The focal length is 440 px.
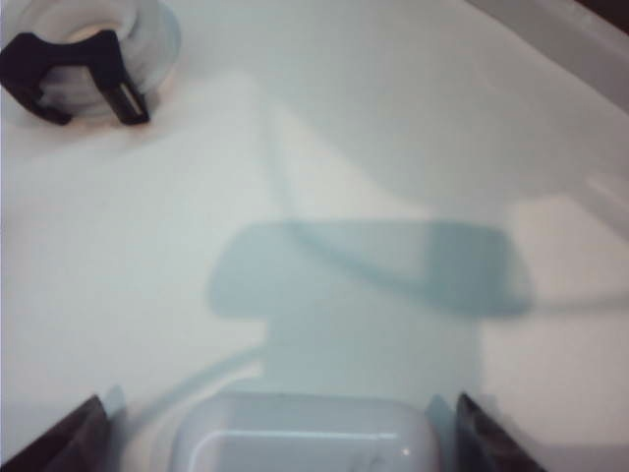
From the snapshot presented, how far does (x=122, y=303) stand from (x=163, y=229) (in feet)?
0.064

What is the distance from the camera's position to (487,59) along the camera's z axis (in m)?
0.127

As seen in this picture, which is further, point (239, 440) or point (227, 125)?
point (227, 125)

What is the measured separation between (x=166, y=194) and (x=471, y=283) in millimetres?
78

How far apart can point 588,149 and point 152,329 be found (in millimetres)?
119

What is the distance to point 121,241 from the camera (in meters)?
0.109

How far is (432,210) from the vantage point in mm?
113

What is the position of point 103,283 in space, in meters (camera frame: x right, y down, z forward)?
(-0.051, 0.011, 0.105)

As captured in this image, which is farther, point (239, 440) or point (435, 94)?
point (435, 94)

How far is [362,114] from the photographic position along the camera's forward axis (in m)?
0.121

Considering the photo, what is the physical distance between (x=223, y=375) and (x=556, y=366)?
7.5 centimetres

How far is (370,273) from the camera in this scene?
0.107m

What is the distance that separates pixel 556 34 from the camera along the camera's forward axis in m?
0.130

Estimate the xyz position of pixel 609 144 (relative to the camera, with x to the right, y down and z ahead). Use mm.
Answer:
(76, -25, 119)

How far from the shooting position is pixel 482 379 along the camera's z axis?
101mm

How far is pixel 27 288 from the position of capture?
105mm

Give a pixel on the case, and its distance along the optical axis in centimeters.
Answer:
[306, 433], 9.1 centimeters
